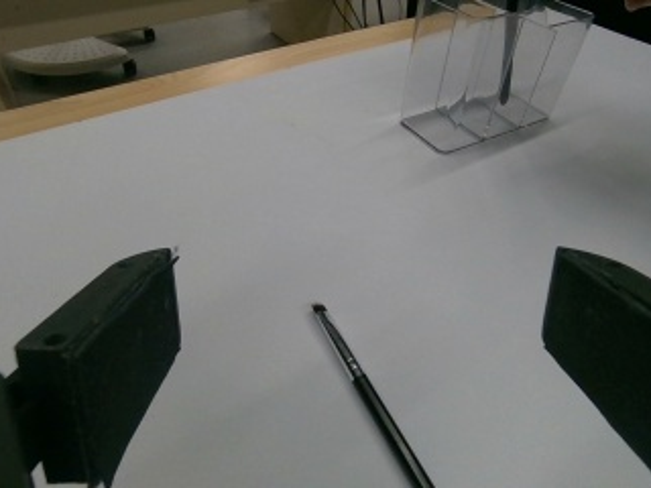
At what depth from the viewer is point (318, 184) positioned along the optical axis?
1.024ft

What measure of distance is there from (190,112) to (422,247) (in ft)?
0.770

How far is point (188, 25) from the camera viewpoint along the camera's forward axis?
2.065m

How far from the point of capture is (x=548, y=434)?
193mm

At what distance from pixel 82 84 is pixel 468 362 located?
6.101ft

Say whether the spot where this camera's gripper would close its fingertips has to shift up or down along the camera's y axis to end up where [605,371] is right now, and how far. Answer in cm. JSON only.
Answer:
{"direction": "down", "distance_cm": 1.7}

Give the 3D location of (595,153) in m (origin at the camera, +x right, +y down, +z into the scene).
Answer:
(0.213, -0.072, 0.351)

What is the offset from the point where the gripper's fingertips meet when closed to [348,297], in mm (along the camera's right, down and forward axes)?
(5, 23, 130)

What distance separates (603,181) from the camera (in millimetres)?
325

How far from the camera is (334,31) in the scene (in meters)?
1.621

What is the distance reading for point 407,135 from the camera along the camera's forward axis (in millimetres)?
362

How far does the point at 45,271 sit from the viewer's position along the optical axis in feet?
0.811

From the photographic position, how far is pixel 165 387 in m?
0.201

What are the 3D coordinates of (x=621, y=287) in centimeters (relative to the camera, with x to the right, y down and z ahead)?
(5.2, 0.8, 7.9)

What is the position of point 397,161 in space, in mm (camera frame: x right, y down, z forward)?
(55, -62, 335)

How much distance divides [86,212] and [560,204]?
319 mm

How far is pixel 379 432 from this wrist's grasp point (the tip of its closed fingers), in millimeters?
110

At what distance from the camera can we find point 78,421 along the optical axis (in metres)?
0.060

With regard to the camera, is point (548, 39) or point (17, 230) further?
point (548, 39)

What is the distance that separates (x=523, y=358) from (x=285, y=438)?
122mm

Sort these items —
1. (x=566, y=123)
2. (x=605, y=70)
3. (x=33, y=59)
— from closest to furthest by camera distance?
1. (x=566, y=123)
2. (x=605, y=70)
3. (x=33, y=59)

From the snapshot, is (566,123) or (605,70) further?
(605,70)

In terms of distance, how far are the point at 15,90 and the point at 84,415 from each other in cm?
197.3

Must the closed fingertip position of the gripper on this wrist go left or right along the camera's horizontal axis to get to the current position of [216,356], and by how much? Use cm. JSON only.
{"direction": "left", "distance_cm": 6.1}

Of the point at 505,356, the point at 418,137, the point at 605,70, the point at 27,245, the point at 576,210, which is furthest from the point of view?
the point at 605,70

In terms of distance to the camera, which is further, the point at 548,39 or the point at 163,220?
the point at 548,39
